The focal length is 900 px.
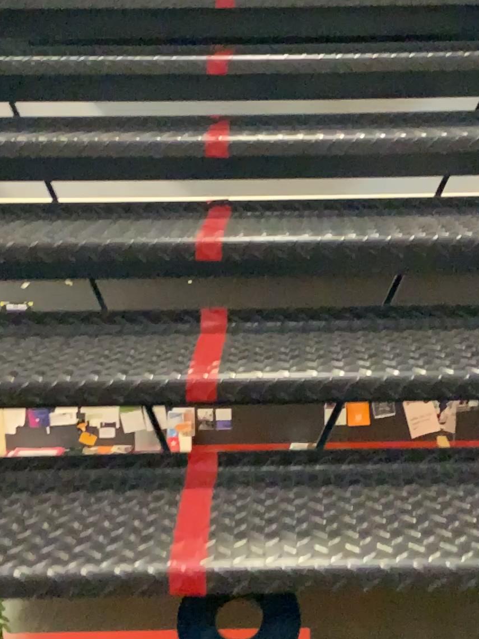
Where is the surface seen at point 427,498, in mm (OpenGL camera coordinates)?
(286, -272, -1359)

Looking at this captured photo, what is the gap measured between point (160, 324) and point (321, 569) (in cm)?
66

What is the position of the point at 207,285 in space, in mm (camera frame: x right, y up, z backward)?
(-63, 65, -1763)

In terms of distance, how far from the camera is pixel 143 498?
1405 millimetres

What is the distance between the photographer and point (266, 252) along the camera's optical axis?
67.0 inches

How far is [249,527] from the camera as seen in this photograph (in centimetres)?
129

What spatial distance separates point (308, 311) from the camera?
1.72 metres

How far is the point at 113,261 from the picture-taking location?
1.73 metres

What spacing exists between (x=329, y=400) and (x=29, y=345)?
558 millimetres

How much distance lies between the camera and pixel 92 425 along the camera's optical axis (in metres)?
1.44

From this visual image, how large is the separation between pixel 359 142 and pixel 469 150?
0.26 meters

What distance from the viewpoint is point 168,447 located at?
142cm

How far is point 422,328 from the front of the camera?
1.63m

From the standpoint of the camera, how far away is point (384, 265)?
1.74 meters

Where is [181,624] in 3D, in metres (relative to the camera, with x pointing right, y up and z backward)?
(-0.08, -0.42, -1.26)
